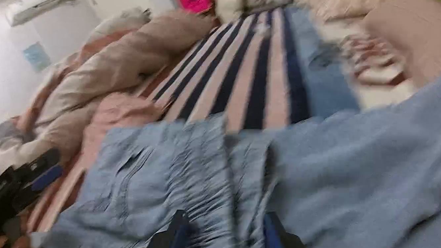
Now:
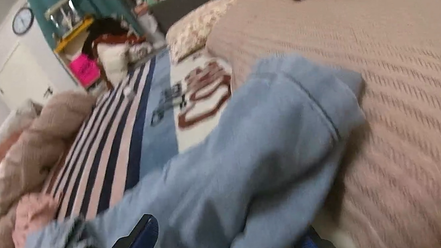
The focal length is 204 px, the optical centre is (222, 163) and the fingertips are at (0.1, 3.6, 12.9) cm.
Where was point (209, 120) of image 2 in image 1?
[390, 89]
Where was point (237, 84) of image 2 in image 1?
[422, 72]
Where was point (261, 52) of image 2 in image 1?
out of view
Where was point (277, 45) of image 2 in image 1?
out of view
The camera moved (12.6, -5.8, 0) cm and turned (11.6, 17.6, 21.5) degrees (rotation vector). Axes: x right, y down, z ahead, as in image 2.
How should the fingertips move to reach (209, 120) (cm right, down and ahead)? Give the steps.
Same point in image 1: (390, 89)
Lens distortion: too large to triangulate
Estimated depth ≈ 25.8 cm
Right of the camera ≈ -1.7 cm
Down from the camera ≈ -5.6 cm
Offset = (right, down, depth) − fingertips = (-1.7, -5.6, 25.8) − (0.1, 3.6, 12.9) = (-1.8, -9.2, 12.9) cm
Is that point where the fingertips would close? no
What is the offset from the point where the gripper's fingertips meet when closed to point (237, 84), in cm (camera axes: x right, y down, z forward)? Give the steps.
Same point in image 1: (422, 72)
Lens distortion: too large to triangulate
Estimated depth ≈ 23.2 cm
Right of the camera ≈ 1.7 cm
Down from the camera ≈ -9.5 cm
Offset = (right, down, depth) − fingertips = (1.7, -9.5, 23.2) − (0.1, 3.6, 12.9) = (1.6, -13.1, 10.3) cm
Is that point where the fingertips would close? no
